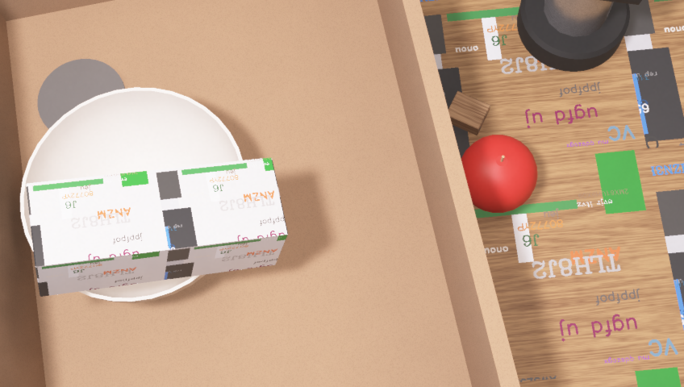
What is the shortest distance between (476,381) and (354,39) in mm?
363

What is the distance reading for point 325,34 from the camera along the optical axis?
1.05 metres

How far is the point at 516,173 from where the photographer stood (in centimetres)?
92.7

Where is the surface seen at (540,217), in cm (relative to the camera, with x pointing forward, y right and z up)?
(97.9, 18.5, -2.2)

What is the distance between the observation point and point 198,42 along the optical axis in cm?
104.7

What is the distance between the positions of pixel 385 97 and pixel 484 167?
0.470 ft

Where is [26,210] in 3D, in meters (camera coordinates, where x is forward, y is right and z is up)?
(0.915, -0.276, -0.014)

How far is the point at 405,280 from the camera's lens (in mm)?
960

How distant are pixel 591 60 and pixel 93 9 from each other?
0.50m

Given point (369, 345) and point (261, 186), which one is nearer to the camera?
point (261, 186)

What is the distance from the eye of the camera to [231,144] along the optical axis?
0.93 m

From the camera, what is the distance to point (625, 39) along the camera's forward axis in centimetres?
103.8

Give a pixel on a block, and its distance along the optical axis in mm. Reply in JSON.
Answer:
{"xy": [468, 113], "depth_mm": 998}

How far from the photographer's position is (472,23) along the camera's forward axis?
3.440 ft

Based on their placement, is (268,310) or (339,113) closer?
(268,310)

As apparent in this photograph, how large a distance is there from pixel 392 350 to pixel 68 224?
0.31 meters

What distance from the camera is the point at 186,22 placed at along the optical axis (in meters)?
1.05

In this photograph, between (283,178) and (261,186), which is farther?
(283,178)
